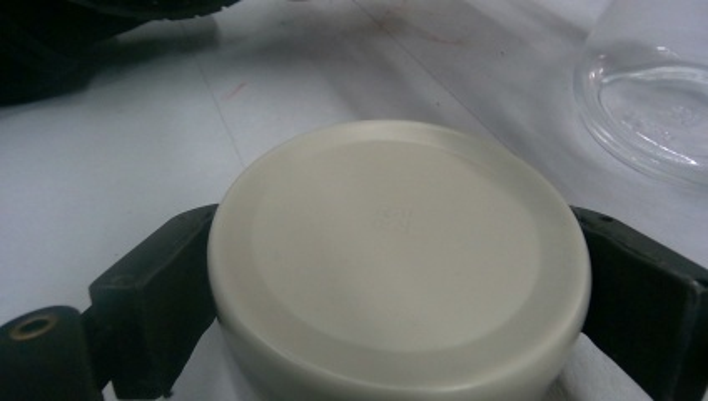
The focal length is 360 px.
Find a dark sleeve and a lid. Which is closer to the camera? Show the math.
Dark sleeve: at (74, 42), depth ~ 15.4 cm
Lid: at (399, 243), depth ~ 7.2 cm
Depths: 7.2 < 15.4
Answer: lid
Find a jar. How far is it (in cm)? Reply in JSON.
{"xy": [652, 107], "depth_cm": 14.4}
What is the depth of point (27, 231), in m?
0.130
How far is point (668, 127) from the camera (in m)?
0.138
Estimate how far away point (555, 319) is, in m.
0.060
